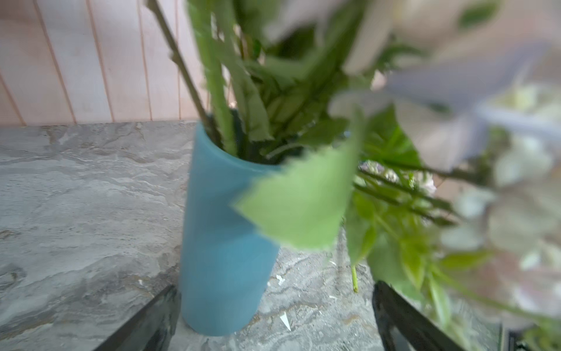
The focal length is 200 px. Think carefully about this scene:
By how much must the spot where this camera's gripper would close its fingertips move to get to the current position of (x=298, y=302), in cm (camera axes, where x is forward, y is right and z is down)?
(18.0, 3.4, 10.6)

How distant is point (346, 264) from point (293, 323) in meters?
0.138

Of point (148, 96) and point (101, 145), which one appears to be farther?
point (148, 96)

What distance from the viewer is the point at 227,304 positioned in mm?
176

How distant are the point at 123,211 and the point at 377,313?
34.0 centimetres

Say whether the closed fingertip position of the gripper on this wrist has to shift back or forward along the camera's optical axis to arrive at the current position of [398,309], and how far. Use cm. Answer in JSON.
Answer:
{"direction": "back", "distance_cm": 2.0}

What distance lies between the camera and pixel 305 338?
0.245 meters

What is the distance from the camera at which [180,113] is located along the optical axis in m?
0.541

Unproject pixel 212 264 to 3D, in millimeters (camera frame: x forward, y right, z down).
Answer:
(143, -46, 57)

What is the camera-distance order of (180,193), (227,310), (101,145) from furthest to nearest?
(101,145), (180,193), (227,310)

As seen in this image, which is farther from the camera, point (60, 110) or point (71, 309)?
point (60, 110)

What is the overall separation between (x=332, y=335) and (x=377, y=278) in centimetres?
18.4

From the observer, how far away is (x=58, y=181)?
29.6 cm

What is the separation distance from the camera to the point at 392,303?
0.255ft

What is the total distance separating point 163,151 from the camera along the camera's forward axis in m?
0.406

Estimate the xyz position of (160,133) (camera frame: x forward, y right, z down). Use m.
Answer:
(0.446, -0.259, -0.101)

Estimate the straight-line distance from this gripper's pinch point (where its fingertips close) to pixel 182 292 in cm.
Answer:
14.4

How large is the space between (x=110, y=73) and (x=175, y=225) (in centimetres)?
34.8

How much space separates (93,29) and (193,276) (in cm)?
47.0

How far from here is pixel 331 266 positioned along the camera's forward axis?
0.329m

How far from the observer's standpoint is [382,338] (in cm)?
8.5

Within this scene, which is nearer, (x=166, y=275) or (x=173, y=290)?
(x=173, y=290)

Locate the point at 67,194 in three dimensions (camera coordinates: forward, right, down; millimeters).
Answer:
(285, -301, 18)

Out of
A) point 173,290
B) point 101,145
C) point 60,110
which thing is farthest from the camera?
point 60,110

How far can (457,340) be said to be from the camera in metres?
0.195

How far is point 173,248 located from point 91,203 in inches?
5.49

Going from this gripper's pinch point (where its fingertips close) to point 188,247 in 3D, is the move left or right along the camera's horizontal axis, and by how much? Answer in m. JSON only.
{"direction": "left", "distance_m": 0.066}
